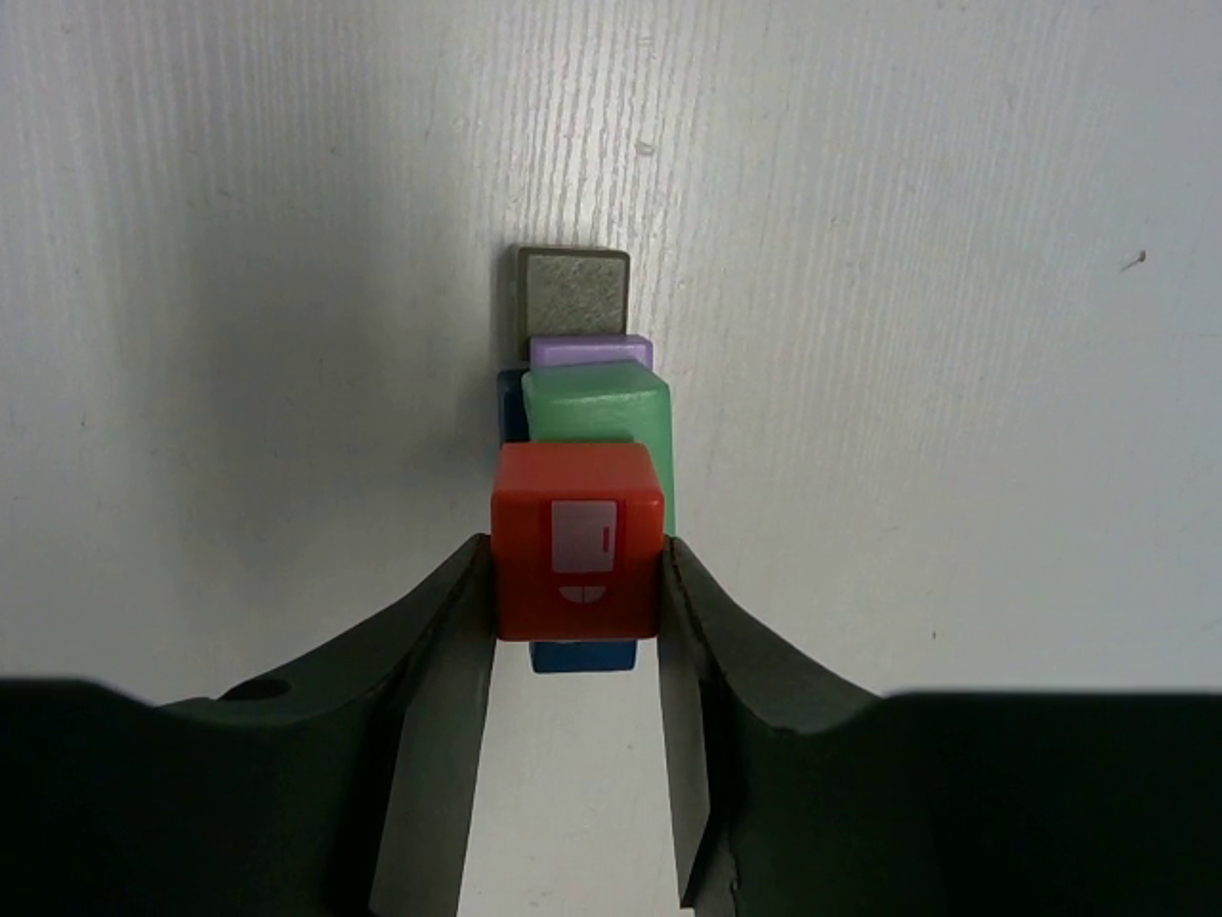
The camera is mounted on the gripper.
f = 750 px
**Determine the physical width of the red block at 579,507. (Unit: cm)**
roughly 2.9 centimetres

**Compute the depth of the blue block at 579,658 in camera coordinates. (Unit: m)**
roughly 0.209 metres

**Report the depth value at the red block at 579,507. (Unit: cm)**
roughly 12.8 centimetres

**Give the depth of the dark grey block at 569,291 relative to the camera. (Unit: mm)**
roughly 193 millimetres

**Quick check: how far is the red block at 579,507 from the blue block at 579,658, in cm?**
roughly 9.4 centimetres

